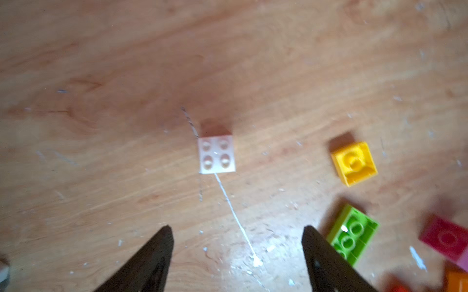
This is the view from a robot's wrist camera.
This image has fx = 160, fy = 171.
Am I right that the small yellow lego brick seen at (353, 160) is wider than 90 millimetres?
no

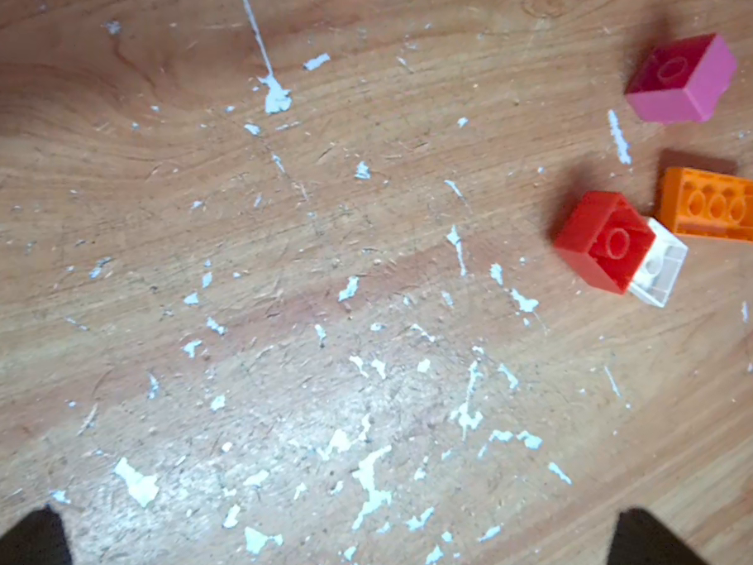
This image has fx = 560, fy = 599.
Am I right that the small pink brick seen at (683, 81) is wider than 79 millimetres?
no

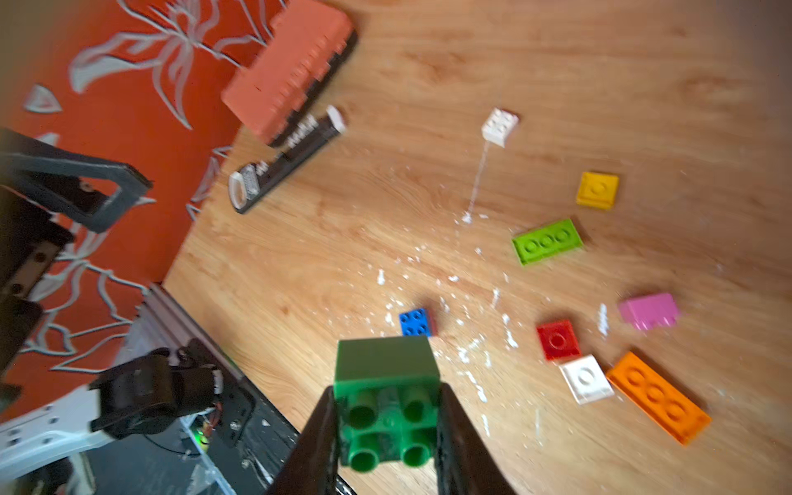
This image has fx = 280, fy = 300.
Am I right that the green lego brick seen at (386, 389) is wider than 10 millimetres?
yes

